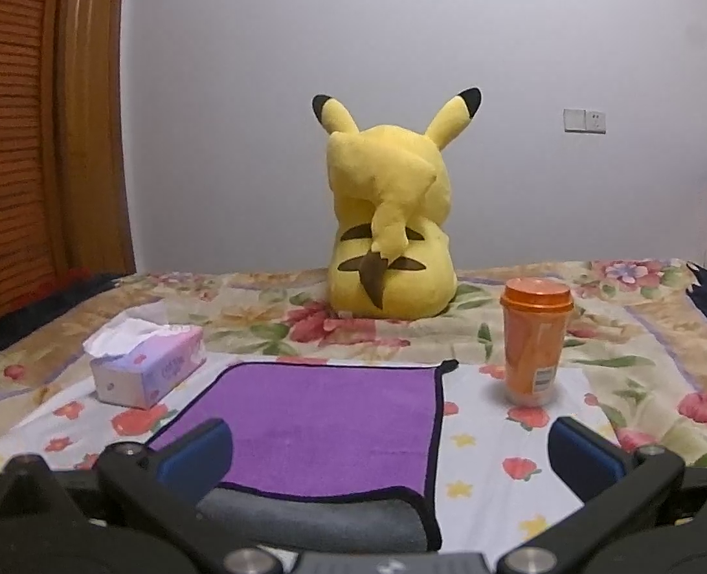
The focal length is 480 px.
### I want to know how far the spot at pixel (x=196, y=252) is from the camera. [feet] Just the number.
7

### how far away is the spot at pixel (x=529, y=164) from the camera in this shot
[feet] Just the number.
6

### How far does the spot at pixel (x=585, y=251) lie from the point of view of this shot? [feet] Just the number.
6

